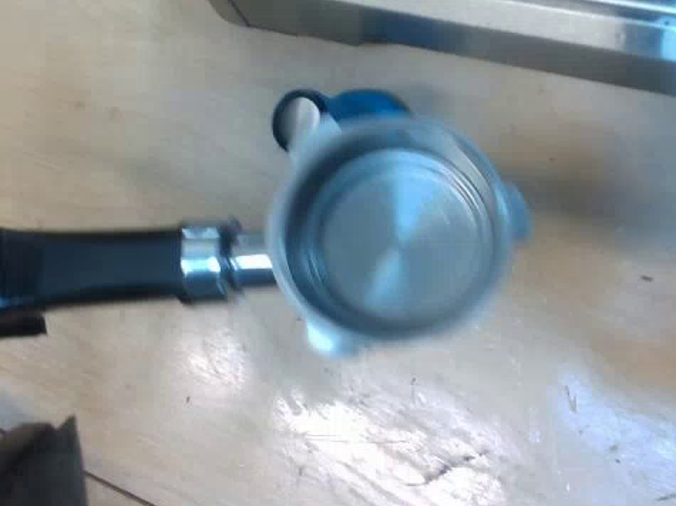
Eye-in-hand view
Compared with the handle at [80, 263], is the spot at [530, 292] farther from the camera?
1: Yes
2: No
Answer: 1
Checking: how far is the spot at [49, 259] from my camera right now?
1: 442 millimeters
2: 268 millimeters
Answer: 2
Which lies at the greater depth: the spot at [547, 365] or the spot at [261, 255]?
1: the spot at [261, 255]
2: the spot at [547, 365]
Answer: 2
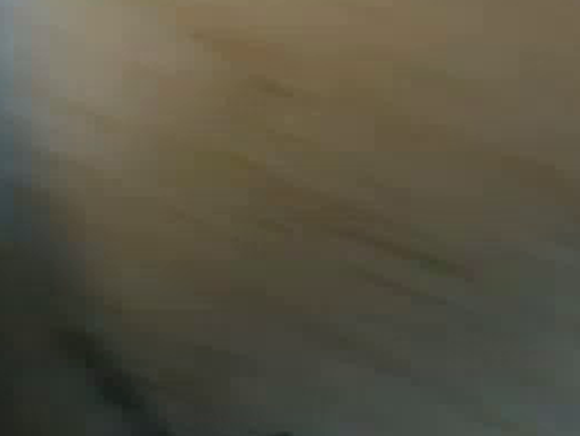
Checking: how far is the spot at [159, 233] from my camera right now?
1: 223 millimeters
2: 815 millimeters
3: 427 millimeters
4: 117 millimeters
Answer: 4
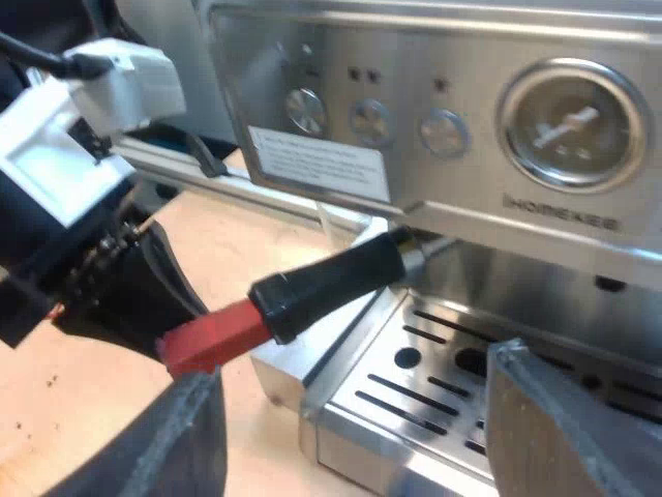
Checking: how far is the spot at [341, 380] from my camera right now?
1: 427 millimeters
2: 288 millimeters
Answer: 1
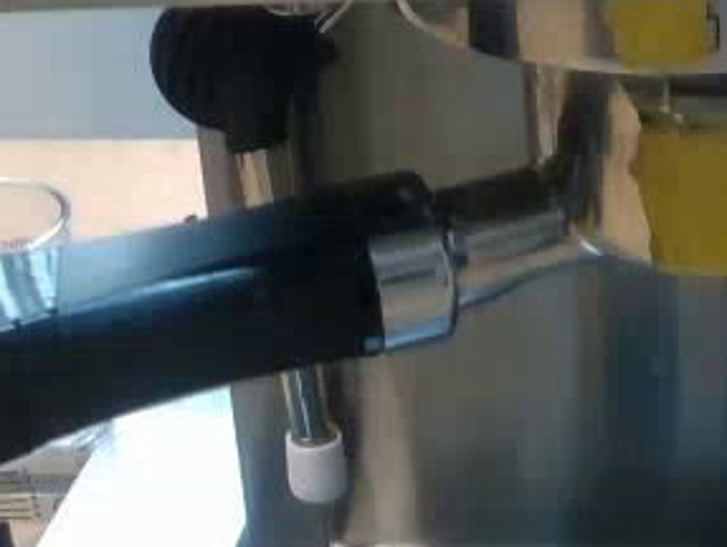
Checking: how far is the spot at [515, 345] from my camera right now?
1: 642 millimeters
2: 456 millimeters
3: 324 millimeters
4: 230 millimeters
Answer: 3
